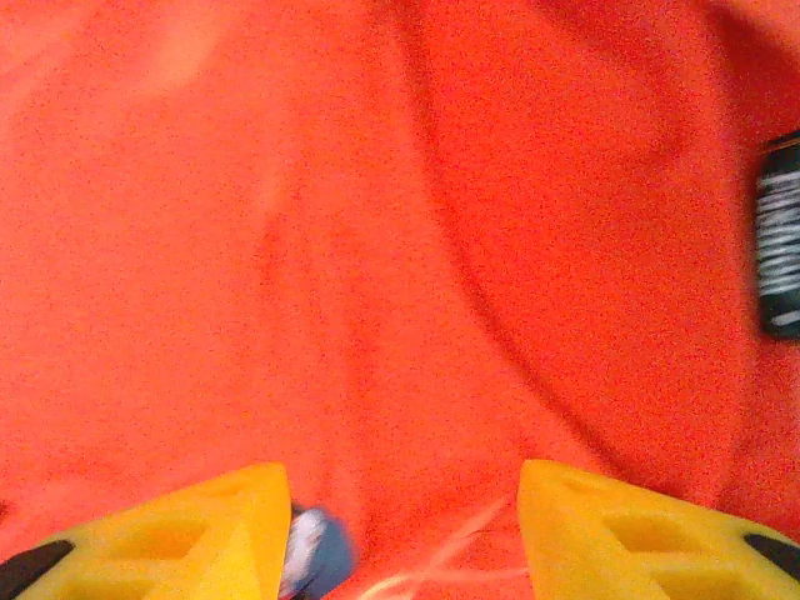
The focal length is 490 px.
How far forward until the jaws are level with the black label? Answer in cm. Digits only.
4
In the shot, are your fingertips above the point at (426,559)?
yes
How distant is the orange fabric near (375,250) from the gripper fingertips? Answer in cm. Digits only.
8
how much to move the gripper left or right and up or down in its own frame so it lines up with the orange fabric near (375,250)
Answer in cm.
left 1 / up 2
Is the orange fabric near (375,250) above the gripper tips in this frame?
yes
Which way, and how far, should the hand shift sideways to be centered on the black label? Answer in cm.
right 9
